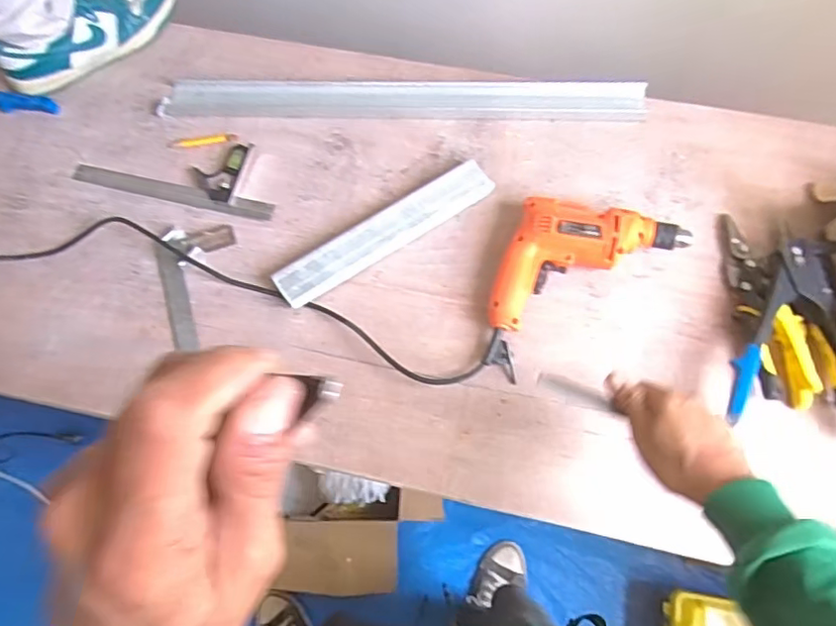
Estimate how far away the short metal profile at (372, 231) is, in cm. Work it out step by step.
Edges: (281, 294), (486, 173)
Physical size ≈ 31.3 cm
Size in the image = √((486 - 281)² + (294 - 173)²) = 238 px
Focal length ≈ 570 px
Distance = focal length × physical size / size in the image = 570 × 31.3 / 238 = 75.0 cm
